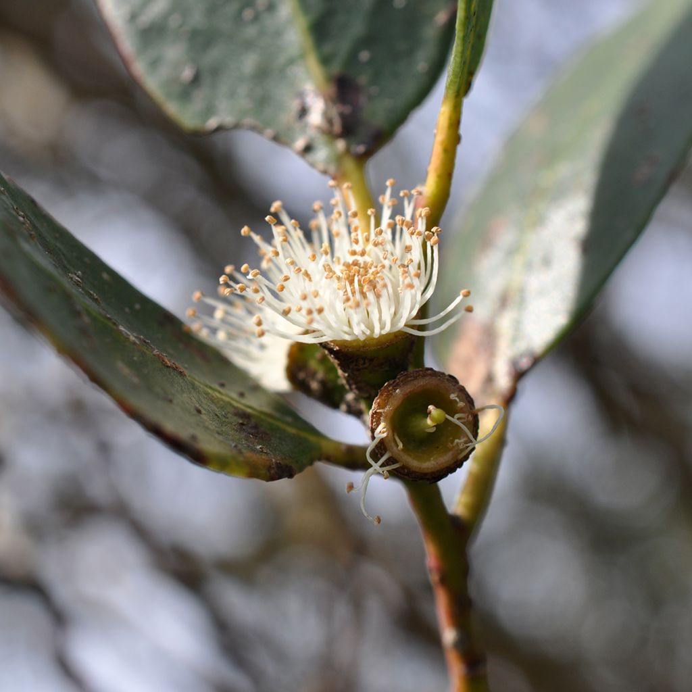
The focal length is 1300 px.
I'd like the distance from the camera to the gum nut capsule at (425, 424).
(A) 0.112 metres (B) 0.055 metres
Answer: A
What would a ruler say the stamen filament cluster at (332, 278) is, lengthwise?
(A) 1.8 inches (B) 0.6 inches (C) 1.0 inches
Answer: C
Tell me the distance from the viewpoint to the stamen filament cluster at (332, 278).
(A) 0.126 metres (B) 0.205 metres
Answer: A
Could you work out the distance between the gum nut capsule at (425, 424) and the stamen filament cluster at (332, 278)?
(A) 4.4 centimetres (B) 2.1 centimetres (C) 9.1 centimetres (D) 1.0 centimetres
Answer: B
